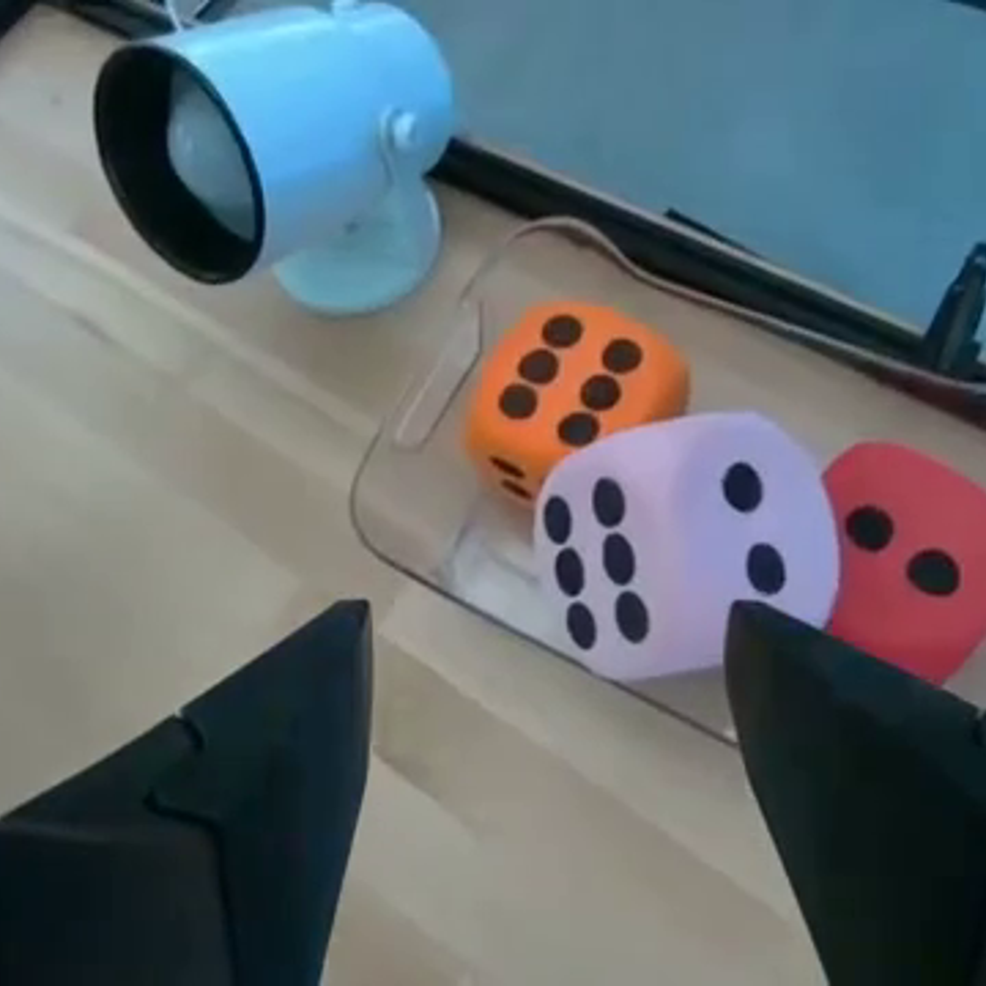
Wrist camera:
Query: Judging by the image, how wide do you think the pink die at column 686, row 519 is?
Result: 4.1 in
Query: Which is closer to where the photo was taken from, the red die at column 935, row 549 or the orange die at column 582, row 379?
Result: the red die
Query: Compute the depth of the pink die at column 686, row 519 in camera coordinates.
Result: 11.2 in
